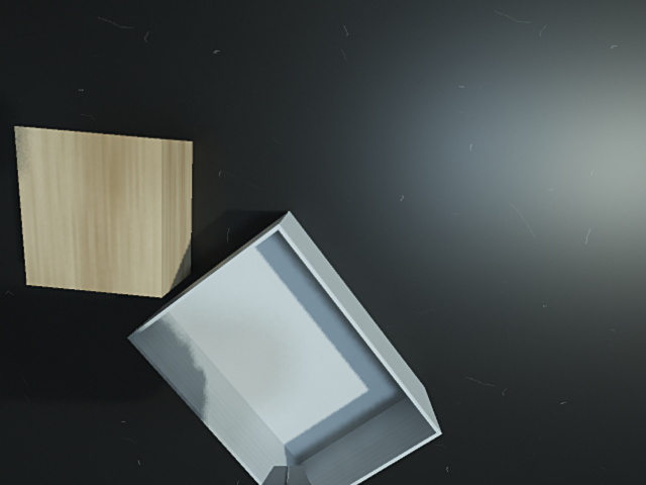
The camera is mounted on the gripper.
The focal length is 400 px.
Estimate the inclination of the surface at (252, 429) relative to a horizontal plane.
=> 90 degrees
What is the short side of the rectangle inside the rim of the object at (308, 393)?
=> 7.8 cm
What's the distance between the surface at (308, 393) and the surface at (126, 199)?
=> 12.9 cm
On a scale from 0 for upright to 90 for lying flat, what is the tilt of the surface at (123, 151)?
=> 90 degrees
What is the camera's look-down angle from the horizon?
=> 77 degrees
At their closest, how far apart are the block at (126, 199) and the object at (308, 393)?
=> 0.5 cm
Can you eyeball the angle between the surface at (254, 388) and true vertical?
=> 90 degrees
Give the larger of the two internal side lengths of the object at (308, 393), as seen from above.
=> 11.1 cm
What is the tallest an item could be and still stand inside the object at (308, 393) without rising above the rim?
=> 3.4 cm
